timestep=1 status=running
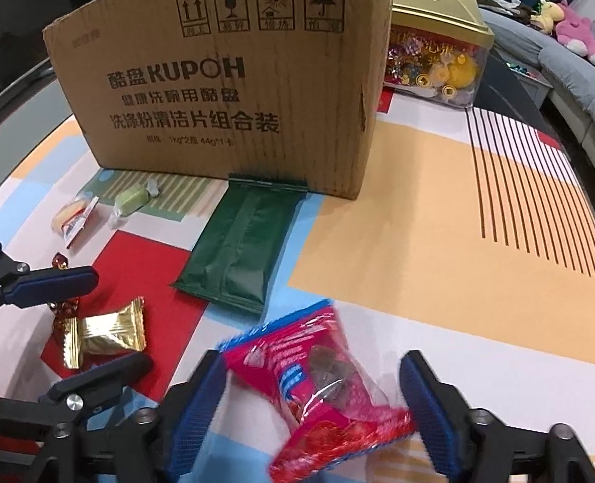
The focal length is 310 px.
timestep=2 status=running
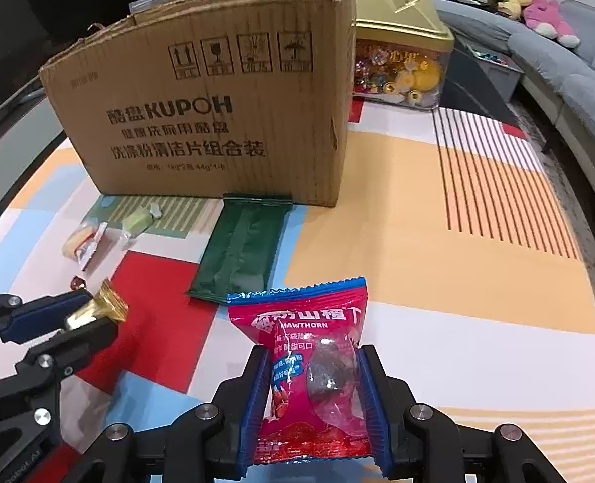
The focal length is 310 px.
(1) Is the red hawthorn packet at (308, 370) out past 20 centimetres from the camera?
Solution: no
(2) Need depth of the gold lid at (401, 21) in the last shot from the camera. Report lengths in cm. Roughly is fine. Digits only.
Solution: 26
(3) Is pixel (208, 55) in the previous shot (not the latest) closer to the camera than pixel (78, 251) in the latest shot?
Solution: yes
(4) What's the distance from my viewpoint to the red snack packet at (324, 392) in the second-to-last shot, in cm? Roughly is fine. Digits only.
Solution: 10
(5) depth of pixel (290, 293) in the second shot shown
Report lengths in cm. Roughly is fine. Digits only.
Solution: 12
